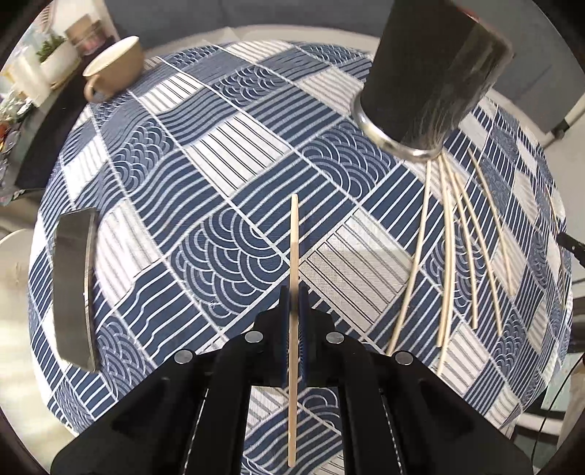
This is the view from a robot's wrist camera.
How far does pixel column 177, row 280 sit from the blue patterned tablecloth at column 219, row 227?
Roughly 2.1 in.
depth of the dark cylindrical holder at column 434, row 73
Roughly 4.1 in.
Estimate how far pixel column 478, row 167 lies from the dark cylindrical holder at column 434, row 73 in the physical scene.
Roughly 6.6 in.
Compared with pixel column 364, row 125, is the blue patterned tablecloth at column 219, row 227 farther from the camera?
No.
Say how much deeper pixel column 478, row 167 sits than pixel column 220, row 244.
Roughly 1.4 in.
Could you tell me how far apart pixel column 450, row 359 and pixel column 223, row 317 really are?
Roughly 8.1 in.
